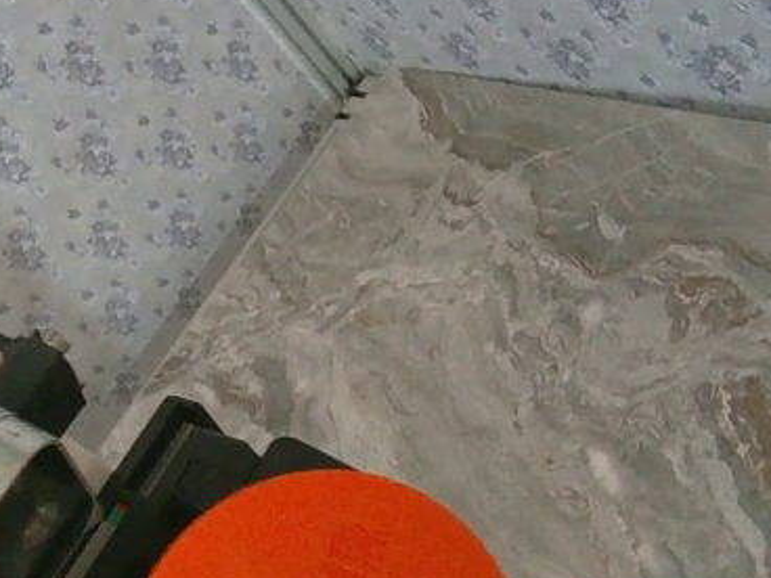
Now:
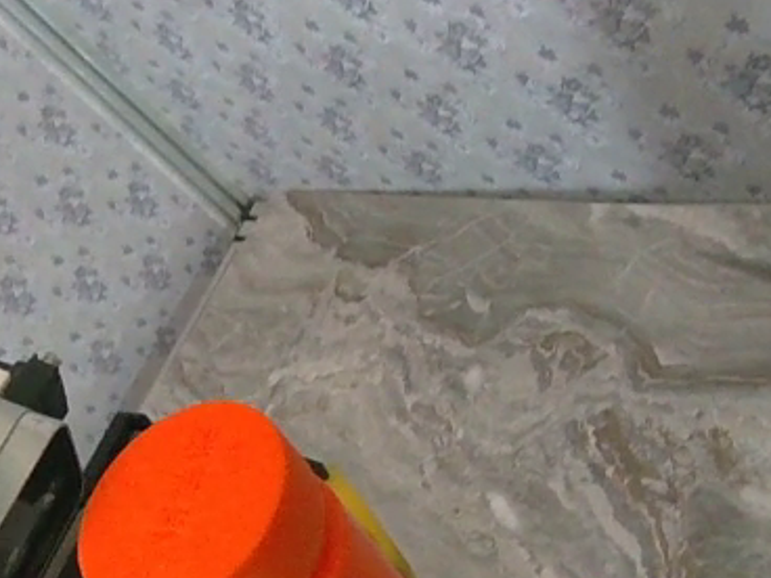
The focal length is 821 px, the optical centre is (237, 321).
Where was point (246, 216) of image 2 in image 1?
[353, 92]
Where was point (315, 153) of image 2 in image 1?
[443, 28]
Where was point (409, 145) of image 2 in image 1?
[559, 30]
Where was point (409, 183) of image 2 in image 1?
[549, 75]
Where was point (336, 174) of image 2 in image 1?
[463, 56]
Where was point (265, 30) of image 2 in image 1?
out of view
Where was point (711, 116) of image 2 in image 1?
out of view
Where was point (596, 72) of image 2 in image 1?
out of view
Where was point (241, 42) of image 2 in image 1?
out of view
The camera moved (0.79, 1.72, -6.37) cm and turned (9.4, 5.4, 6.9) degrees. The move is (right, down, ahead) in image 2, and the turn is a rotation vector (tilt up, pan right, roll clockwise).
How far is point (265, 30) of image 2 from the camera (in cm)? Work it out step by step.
Match in image 1: out of view, so can't triangulate
Depth by eye ≈ 67.5 cm
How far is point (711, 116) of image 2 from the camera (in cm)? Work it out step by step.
Match in image 1: out of view, so can't triangulate
Depth by eye ≈ 51.7 cm
